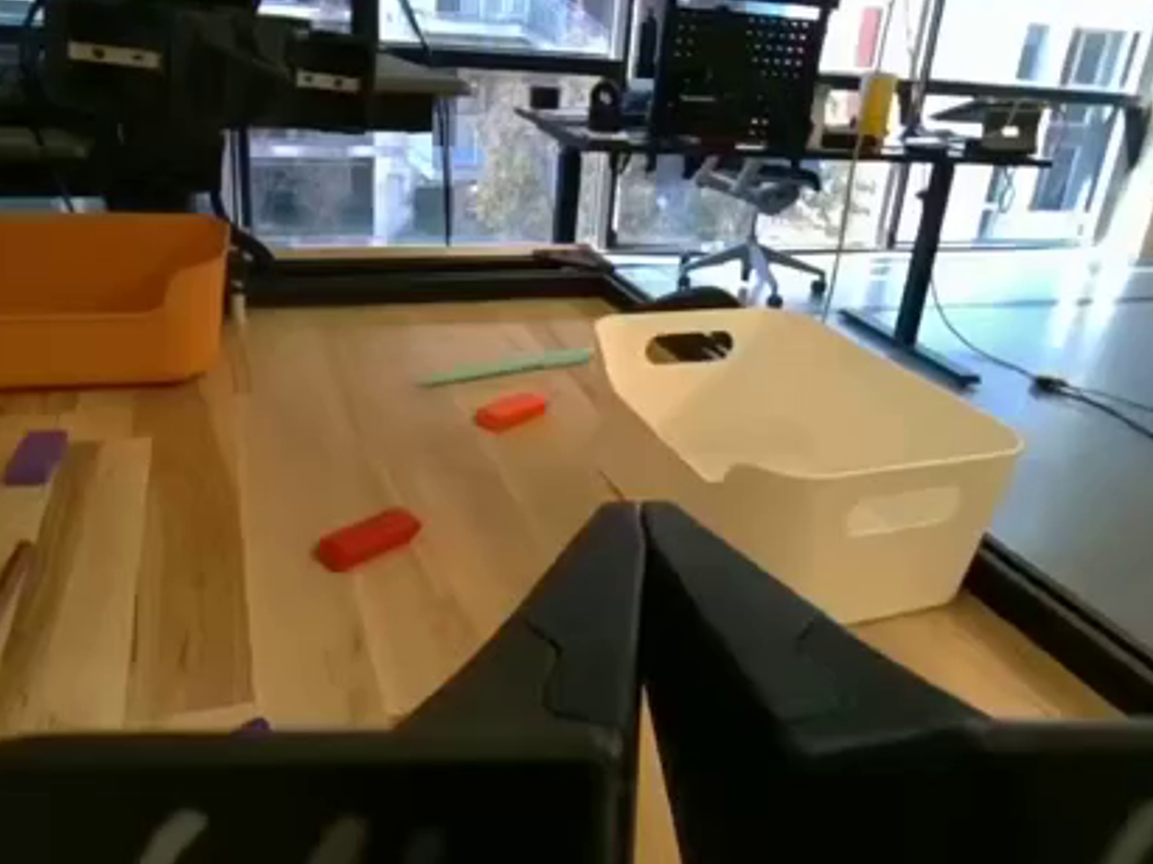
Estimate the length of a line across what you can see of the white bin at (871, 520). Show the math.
True span ≈ 20.7 cm
Opposite edges: (601, 348), (973, 550)
Span in the image = √((973 - 601)² + (550 - 348)²) = 423 px
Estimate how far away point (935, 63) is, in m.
4.010
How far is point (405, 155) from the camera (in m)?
3.417
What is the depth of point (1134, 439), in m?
2.769
